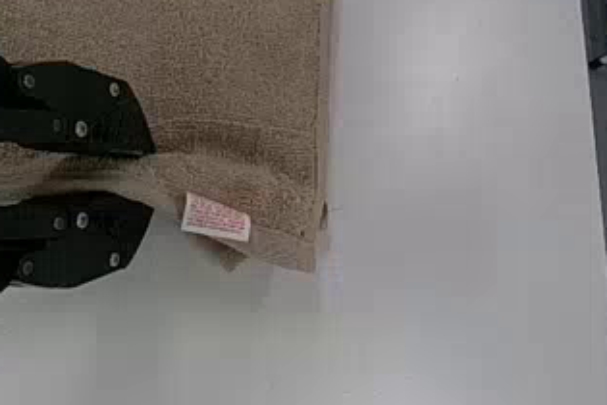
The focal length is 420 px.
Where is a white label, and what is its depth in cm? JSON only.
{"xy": [216, 218], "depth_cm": 17.7}
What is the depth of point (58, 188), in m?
0.17
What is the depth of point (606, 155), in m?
1.50
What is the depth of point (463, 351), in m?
0.23
